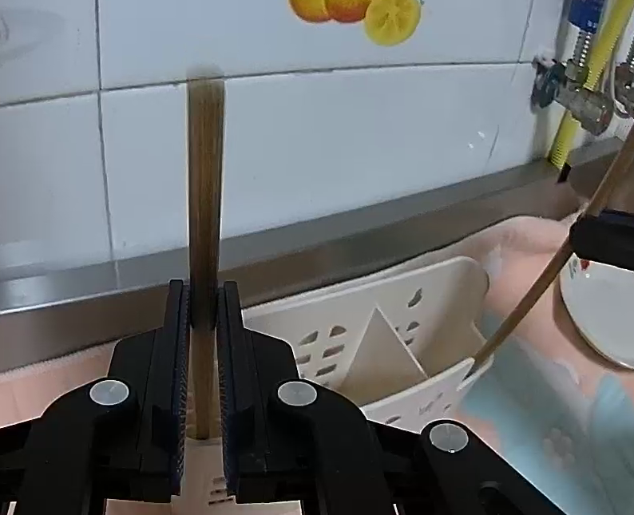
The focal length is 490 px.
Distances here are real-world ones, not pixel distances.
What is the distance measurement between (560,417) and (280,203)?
0.315 meters

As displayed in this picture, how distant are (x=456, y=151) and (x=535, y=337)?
0.207 meters

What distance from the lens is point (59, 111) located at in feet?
0.667

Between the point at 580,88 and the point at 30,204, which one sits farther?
the point at 580,88

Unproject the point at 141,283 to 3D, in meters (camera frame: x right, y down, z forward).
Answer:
(-0.100, 0.017, 0.272)

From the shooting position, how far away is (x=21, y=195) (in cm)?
22.0

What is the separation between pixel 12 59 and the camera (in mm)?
174

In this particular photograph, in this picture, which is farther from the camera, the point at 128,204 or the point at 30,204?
the point at 128,204

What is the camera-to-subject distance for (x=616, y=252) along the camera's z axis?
0.582ft

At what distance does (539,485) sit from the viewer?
335 mm

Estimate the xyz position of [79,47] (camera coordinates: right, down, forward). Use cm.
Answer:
(-10.6, -9.4, 18.9)

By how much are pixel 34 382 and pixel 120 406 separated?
0.234 metres

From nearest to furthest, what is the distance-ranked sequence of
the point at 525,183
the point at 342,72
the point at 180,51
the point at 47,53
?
1. the point at 47,53
2. the point at 180,51
3. the point at 342,72
4. the point at 525,183

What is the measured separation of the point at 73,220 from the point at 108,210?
21 millimetres

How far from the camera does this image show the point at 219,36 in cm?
22.4

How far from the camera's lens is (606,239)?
182 millimetres

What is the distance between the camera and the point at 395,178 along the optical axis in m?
0.371

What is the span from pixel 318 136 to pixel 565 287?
336 millimetres

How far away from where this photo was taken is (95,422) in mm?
67

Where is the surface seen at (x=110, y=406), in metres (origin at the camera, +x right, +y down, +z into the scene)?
(-0.031, 0.025, 0.071)

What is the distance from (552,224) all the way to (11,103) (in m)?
0.510

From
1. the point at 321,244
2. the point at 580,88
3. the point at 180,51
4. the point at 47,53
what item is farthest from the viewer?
the point at 580,88

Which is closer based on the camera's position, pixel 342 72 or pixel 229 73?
pixel 229 73
